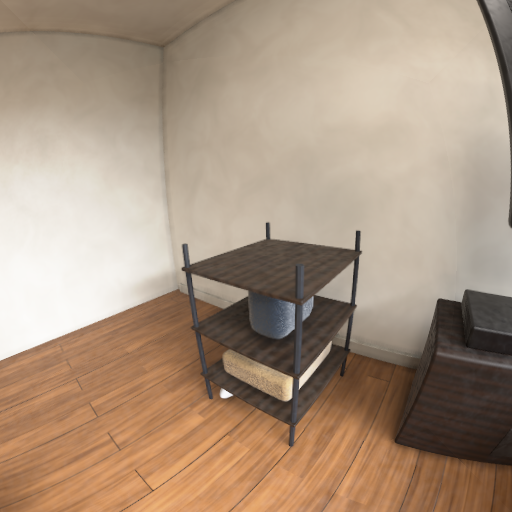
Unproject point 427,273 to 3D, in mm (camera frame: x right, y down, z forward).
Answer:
(915, 93, 1149)

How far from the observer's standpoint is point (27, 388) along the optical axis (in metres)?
1.047

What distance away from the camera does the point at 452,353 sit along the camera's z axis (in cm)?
63.0

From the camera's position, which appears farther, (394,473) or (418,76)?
(418,76)

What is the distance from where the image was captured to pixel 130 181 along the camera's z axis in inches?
82.42

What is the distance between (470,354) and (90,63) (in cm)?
310.7

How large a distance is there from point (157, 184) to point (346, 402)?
238.6 centimetres

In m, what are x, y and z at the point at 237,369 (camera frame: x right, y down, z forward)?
(-0.084, 0.515, 1.080)

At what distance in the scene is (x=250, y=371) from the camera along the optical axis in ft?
3.371

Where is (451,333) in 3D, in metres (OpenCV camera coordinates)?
(0.733, 0.291, 0.732)

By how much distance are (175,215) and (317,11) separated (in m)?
2.129

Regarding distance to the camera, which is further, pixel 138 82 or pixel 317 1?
pixel 138 82

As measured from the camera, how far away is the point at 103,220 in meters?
1.949

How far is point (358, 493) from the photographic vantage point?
0.621 m

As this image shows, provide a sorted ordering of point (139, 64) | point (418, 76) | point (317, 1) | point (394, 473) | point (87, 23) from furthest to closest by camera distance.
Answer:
point (139, 64) > point (87, 23) > point (317, 1) > point (418, 76) > point (394, 473)

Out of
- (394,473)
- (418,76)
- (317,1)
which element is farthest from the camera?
(317,1)

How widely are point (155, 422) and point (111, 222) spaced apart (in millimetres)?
1695

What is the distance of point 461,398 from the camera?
603 mm

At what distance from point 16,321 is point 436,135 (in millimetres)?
3068

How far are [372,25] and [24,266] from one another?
287.0cm

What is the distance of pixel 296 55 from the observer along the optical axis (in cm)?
124.9

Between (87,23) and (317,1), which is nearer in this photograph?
(317,1)

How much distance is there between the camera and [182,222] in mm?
2358
